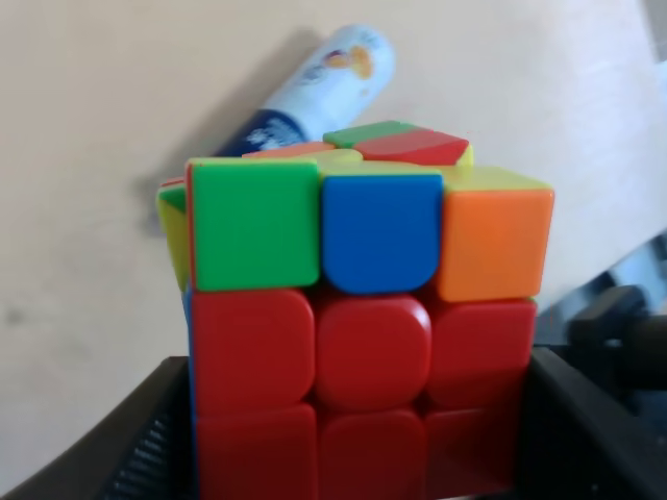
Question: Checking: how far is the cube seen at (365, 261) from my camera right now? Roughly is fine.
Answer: That's 8 centimetres.

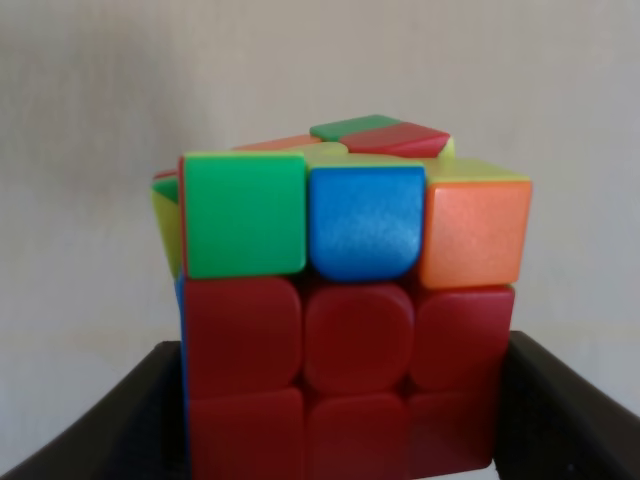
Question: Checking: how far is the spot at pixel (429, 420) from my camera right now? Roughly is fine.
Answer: That's 10 centimetres.

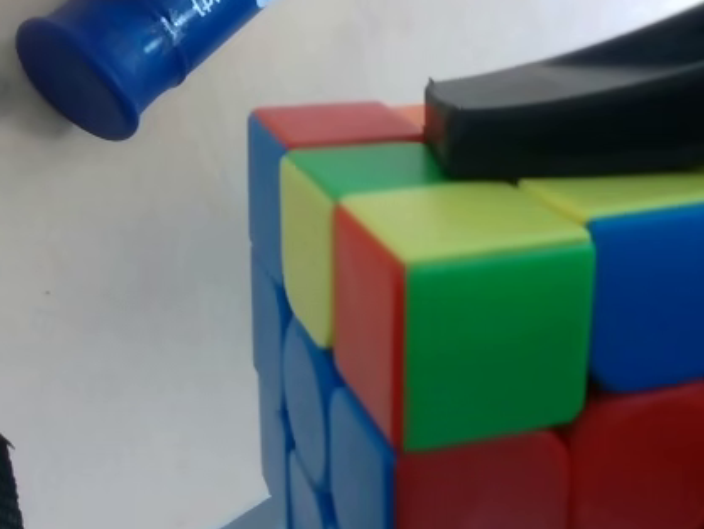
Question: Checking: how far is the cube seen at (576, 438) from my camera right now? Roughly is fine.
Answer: That's 10 centimetres.

